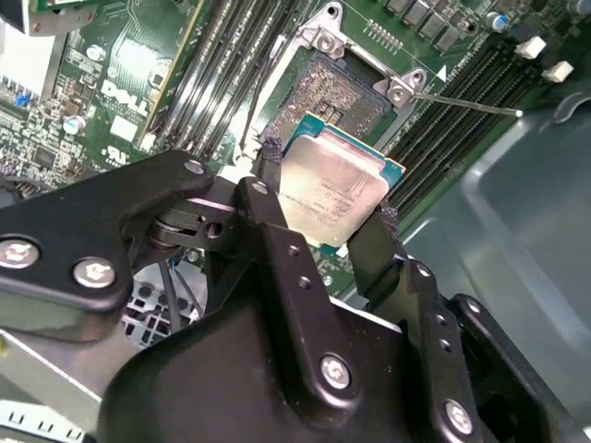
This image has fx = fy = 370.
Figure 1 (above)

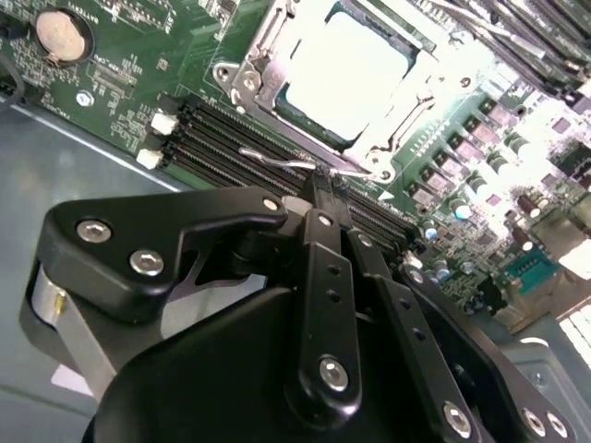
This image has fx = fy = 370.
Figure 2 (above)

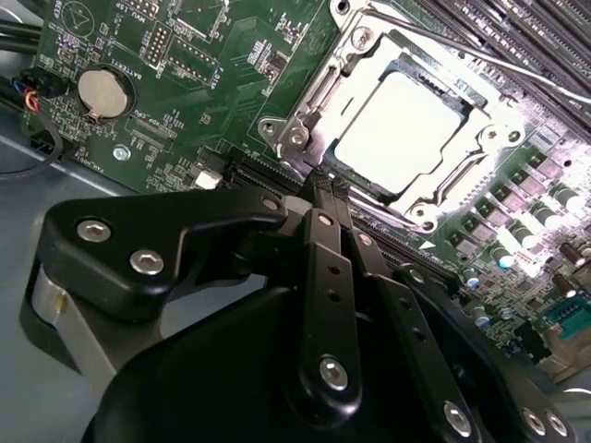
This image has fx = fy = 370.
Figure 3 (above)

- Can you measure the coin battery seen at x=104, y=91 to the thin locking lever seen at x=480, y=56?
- 15.3 cm
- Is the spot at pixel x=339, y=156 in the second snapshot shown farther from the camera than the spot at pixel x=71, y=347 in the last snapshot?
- yes
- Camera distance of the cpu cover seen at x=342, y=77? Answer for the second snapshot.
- 15.8 cm
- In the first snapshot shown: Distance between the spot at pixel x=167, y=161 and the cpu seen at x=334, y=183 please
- 6.5 cm
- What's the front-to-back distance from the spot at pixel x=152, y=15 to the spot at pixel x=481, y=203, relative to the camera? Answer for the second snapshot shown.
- 4.2 cm
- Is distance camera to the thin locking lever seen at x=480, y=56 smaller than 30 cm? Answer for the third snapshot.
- yes
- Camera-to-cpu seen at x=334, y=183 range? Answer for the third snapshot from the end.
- 14.2 cm
